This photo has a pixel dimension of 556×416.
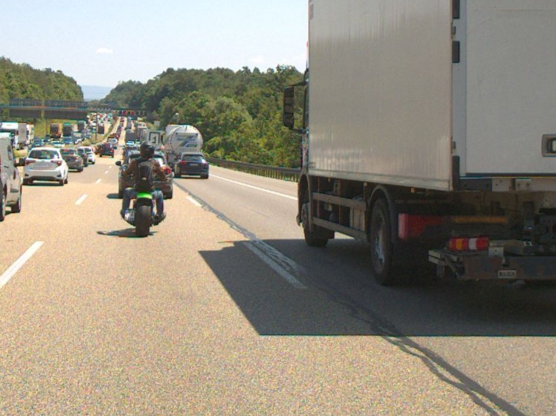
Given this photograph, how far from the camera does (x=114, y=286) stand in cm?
1196

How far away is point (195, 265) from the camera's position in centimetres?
1443

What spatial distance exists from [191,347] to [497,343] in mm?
2581

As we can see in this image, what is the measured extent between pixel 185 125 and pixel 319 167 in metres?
61.7

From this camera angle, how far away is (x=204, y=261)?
48.8 ft

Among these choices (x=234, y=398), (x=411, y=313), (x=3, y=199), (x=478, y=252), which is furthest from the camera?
(x=3, y=199)

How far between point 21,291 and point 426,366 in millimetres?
5188

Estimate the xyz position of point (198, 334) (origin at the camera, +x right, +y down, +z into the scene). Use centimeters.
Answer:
(-67, 101, 891)

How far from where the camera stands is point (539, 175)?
9323 millimetres

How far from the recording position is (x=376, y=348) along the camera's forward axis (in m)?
8.51

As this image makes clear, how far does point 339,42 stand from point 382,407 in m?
8.91

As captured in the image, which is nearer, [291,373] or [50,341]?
[291,373]

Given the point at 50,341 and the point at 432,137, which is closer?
the point at 50,341

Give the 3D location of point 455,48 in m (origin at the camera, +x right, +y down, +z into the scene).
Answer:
(1.60, -1.39, 9.78)

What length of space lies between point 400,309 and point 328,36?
19.3ft

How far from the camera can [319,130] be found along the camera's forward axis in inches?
652

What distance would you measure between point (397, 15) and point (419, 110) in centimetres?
136

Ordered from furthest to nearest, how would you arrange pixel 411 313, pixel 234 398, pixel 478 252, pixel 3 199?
1. pixel 3 199
2. pixel 411 313
3. pixel 478 252
4. pixel 234 398

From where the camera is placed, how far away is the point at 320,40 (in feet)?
53.1

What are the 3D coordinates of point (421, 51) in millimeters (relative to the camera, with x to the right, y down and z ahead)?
(1448, -1524, 10888)

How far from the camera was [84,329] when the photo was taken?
9.08 metres

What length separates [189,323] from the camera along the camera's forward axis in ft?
31.2

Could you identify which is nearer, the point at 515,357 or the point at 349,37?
the point at 515,357
